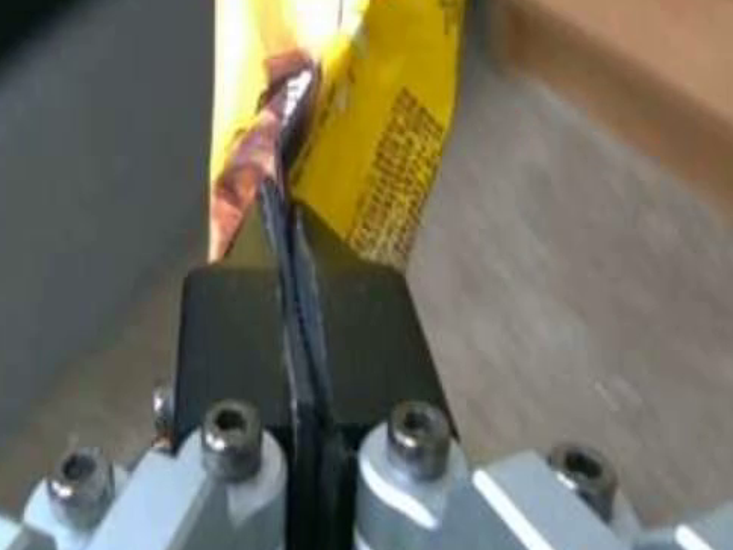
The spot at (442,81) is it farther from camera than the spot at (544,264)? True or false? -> false
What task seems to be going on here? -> Picking up or moving a package
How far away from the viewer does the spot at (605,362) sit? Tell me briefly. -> The depth at the spot at (605,362) is 0.424 m.
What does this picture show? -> A gripper with black fingertips and grey metal parts is pinching a crinkled yellow package with printed text, above a blurry greyish-brown surface.
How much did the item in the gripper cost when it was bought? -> The photo can't tell us what it cost.
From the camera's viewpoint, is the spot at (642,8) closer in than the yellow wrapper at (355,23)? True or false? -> false
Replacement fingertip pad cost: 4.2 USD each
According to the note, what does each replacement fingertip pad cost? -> 4.2 USD
